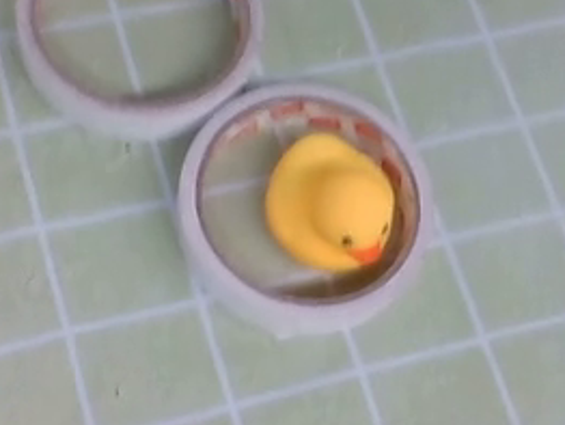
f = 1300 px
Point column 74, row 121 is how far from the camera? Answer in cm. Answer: approximately 48.9 centimeters
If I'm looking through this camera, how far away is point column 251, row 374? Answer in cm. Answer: approximately 46.2 centimeters
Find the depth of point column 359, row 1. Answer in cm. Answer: approximately 53.1 centimeters
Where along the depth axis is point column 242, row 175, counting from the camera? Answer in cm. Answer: approximately 49.1 centimeters
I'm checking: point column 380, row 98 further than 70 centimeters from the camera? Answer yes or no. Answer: no
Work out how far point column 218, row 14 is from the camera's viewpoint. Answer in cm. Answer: approximately 51.8 centimeters
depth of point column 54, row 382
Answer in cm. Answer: approximately 45.0 centimeters
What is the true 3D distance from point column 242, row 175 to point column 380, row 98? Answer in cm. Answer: approximately 6.7 centimeters
